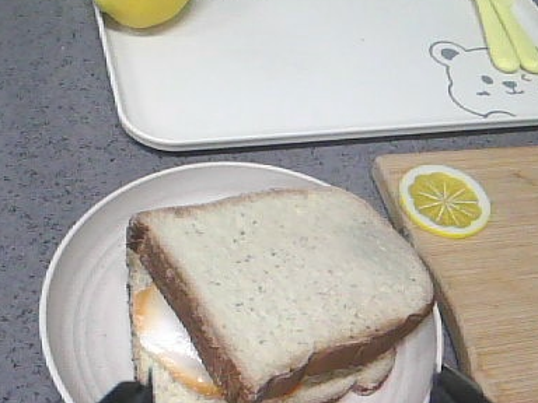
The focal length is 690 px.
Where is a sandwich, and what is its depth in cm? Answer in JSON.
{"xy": [275, 298], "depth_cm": 31.1}
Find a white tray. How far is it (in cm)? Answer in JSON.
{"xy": [296, 48], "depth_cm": 52.3}
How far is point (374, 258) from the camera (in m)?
0.353
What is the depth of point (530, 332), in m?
0.374
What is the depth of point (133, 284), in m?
0.342
